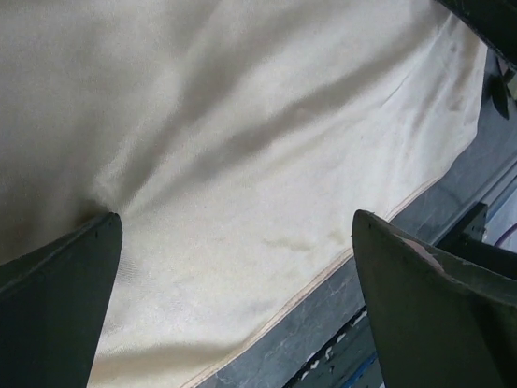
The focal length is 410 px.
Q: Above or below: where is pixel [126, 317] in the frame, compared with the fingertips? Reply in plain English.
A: Pixel [126, 317] appears below the fingertips in the frame.
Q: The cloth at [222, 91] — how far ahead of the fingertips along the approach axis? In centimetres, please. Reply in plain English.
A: Moving straight along its axis, the tool tip reaches the level of the cloth at [222, 91] after 5.8cm.
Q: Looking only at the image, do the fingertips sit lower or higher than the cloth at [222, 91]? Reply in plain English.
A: The fingertips are lower in the image.
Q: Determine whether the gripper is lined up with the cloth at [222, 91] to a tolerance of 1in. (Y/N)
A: Y
